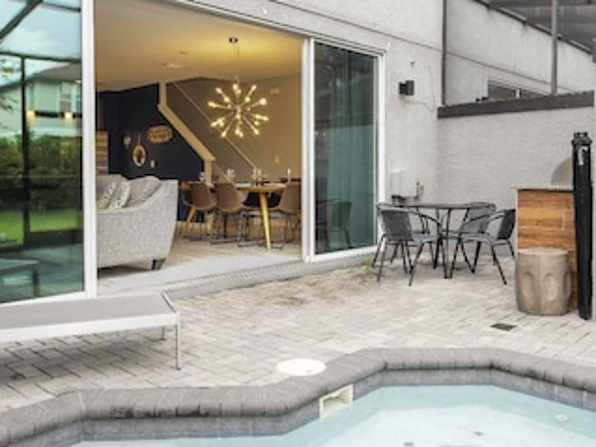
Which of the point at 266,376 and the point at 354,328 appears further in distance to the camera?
the point at 354,328

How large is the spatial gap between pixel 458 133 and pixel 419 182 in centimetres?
80

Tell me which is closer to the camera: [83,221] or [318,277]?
[83,221]

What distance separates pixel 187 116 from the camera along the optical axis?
1449 cm

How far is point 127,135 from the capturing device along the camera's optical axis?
52.0 ft

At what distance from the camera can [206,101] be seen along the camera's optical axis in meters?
14.1

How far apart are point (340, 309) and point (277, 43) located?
5560 millimetres

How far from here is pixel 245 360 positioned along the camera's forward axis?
12.6 feet

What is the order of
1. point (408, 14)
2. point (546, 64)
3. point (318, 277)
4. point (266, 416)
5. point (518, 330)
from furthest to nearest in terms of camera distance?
point (546, 64), point (408, 14), point (318, 277), point (518, 330), point (266, 416)

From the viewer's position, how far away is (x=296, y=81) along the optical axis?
43.8ft

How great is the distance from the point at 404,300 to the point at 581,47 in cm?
977

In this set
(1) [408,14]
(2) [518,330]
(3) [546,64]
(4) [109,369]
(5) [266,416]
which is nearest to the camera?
(5) [266,416]

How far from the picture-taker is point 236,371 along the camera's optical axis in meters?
3.63

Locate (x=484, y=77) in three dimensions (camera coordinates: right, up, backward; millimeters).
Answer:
(2705, 2084, -9980)

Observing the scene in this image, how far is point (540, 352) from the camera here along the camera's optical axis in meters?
3.96

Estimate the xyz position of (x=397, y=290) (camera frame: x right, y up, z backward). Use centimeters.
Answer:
(91, -62, -617)

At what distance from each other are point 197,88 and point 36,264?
9.79 metres

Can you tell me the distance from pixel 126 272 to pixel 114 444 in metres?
4.00

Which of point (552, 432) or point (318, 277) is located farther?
point (318, 277)

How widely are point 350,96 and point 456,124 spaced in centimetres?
171

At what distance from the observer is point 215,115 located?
14.1m

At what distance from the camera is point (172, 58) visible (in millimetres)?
11393

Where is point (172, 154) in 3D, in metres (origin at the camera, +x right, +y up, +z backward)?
(-2.67, 1.45, -14.86)
